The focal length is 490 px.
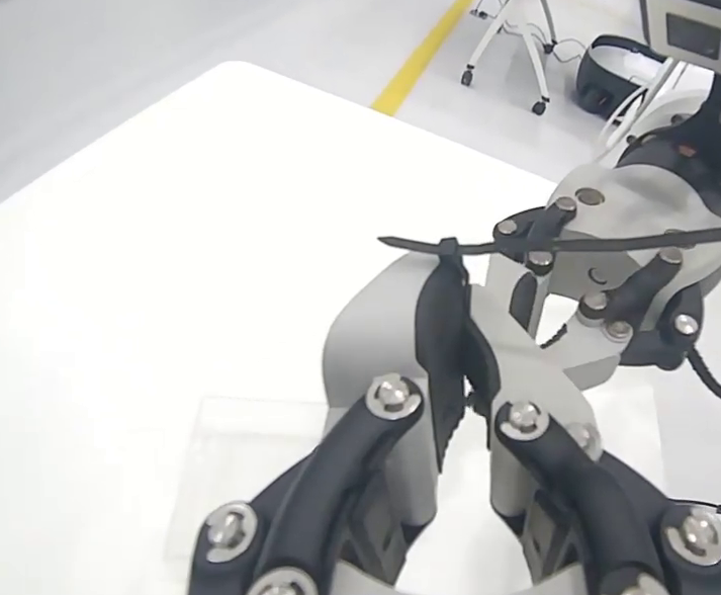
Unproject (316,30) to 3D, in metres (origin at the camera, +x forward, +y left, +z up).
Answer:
(2.359, 0.218, 1.288)

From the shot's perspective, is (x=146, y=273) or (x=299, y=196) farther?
(x=299, y=196)

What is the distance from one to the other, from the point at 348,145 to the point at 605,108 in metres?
2.178

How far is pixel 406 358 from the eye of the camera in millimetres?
104

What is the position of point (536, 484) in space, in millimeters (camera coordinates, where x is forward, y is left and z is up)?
(75, -28, -31)

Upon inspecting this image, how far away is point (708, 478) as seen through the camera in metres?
1.177

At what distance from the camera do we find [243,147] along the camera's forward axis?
0.551 meters

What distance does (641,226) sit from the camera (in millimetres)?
161

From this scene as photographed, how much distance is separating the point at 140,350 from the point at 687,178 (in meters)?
0.357

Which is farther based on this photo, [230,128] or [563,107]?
[563,107]

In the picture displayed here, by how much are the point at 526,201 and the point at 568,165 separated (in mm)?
1563

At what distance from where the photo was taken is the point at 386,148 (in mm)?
610

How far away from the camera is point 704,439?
1.250m

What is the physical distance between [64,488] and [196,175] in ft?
0.999

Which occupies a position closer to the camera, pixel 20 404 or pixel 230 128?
pixel 20 404

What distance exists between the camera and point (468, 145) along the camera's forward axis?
189.5 centimetres

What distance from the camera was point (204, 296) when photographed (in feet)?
1.350
